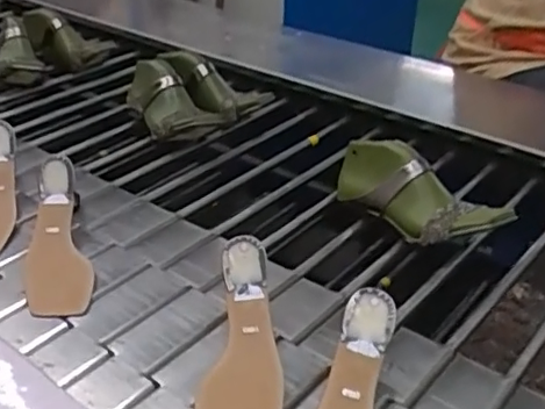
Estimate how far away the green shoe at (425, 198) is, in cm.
82.8
